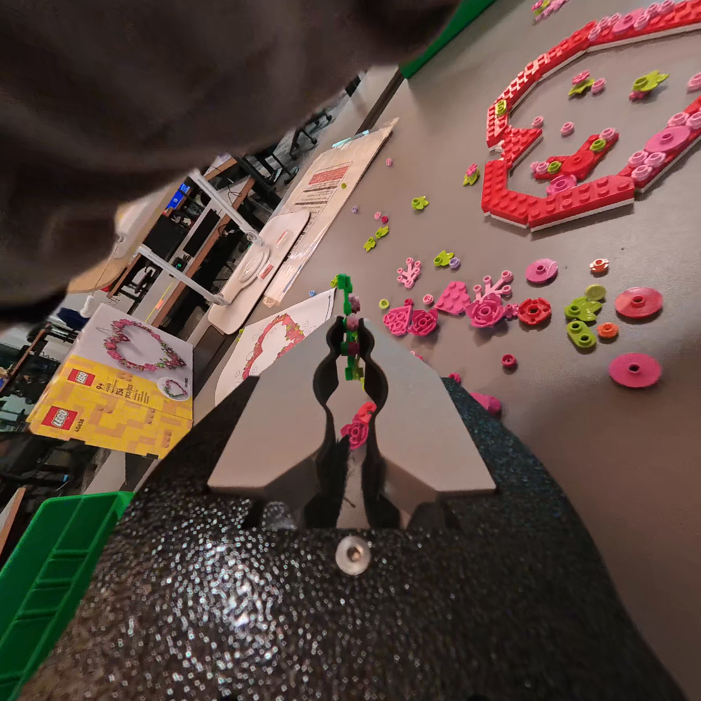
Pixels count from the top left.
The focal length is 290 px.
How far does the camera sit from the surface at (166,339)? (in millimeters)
Close to 474 millimeters.

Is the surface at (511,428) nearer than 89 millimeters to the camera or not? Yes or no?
no

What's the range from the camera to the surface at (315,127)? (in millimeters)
Its depth is about 3953 millimeters.

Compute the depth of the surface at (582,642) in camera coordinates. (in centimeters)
Depth: 4 centimeters.

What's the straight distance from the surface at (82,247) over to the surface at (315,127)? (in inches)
Approximately 192 inches.

